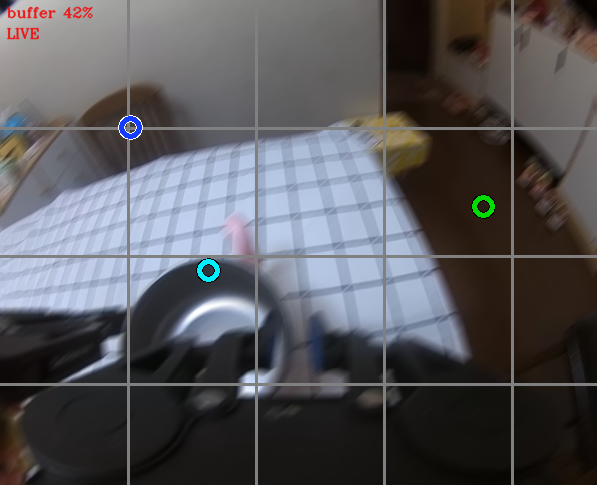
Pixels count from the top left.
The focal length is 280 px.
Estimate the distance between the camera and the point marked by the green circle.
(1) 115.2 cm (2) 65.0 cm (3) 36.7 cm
(1)

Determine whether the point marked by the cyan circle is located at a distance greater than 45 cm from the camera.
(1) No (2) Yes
(1)

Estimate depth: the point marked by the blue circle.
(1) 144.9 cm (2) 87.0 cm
(2)

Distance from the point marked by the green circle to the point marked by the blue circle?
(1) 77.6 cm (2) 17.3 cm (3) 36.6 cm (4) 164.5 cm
(4)

